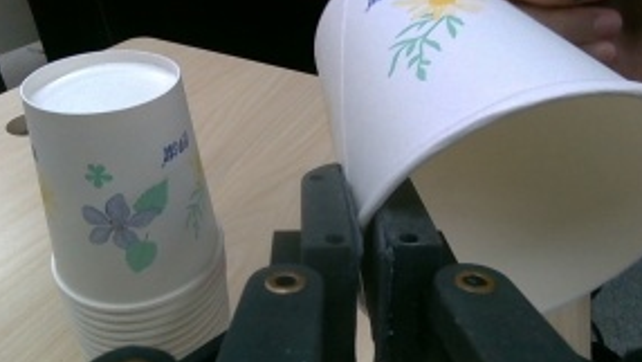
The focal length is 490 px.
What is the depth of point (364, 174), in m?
0.10
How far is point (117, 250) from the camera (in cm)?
17.6
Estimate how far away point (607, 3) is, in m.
0.22
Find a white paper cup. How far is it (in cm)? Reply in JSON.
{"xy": [124, 194], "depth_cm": 16.6}
